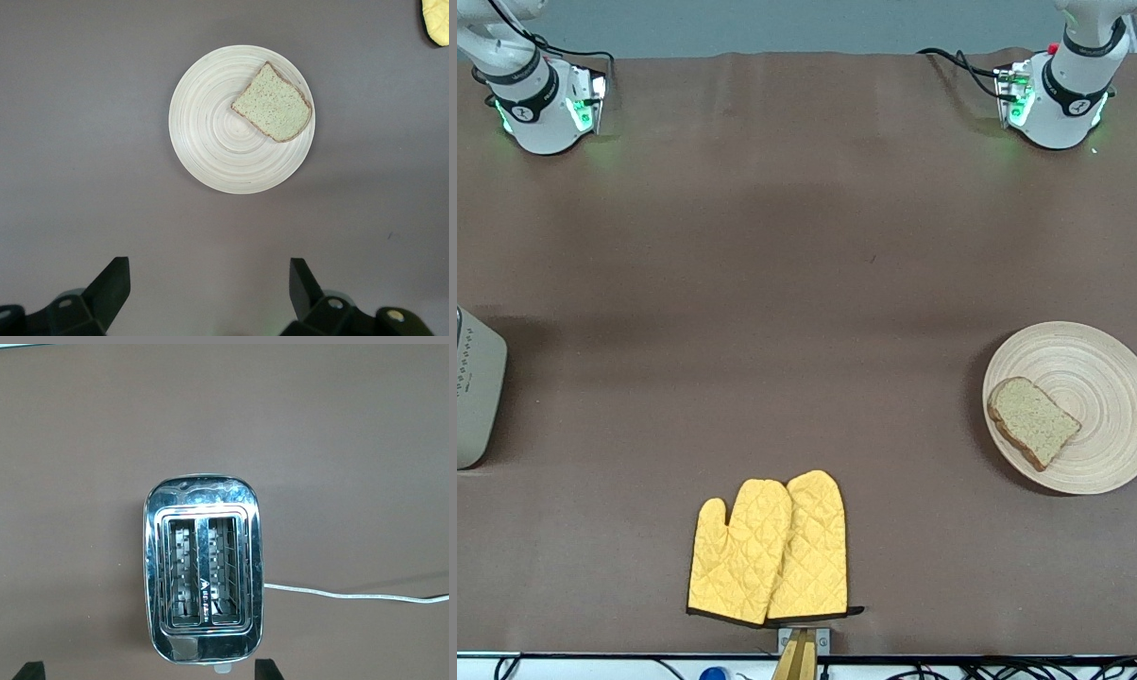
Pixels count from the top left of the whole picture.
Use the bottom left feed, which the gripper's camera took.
How broad is the toaster located at (201,568)?
Answer:
153 millimeters
Longest side of the toaster located at (201,568) — how long?
Answer:
246 millimeters
